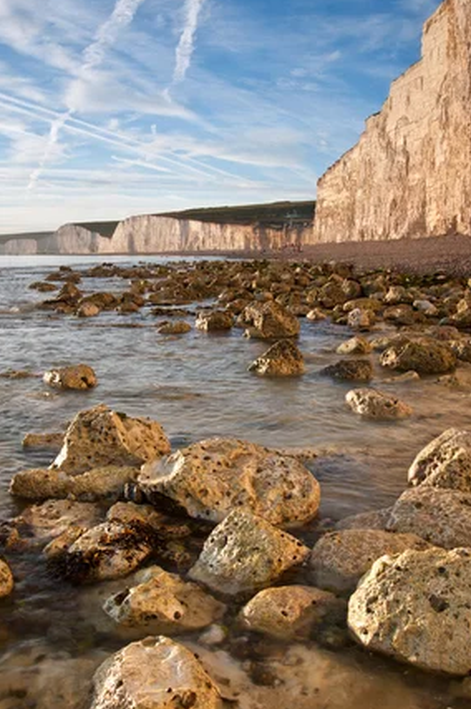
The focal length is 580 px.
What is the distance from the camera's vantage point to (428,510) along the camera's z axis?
411 centimetres

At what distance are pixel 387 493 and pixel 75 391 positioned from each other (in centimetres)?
561

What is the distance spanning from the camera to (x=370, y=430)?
682 centimetres

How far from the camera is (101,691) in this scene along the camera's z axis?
2562mm

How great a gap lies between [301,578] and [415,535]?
33.0 inches

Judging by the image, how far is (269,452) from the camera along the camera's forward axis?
16.5ft

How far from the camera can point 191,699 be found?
250 cm

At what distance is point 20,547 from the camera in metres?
4.07

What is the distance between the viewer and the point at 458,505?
13.7 feet

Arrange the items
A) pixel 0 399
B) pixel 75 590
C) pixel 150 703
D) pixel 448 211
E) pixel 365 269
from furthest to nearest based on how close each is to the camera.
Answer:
1. pixel 448 211
2. pixel 365 269
3. pixel 0 399
4. pixel 75 590
5. pixel 150 703

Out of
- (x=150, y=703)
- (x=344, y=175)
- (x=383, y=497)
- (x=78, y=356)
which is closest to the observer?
(x=150, y=703)

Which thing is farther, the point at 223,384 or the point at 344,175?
the point at 344,175

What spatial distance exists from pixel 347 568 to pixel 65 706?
1782 mm

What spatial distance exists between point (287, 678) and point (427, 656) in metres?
0.67

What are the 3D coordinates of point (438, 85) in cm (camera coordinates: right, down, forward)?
(1420, -1884, 4067)

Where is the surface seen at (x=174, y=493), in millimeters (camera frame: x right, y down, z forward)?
(-475, 1084, 4511)

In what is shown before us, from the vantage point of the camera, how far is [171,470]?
4.65m

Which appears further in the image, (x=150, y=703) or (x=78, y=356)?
(x=78, y=356)

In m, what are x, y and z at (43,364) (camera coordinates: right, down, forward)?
(-3.89, 0.20, 11.56)

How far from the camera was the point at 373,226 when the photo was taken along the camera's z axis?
2201 inches

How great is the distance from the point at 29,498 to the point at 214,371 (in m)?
5.83

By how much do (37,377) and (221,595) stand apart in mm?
7464

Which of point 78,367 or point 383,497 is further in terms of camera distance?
point 78,367
